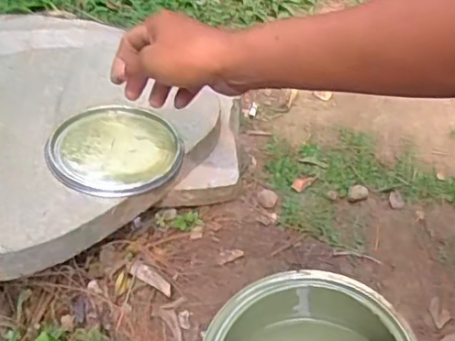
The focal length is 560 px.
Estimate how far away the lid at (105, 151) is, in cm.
68.1
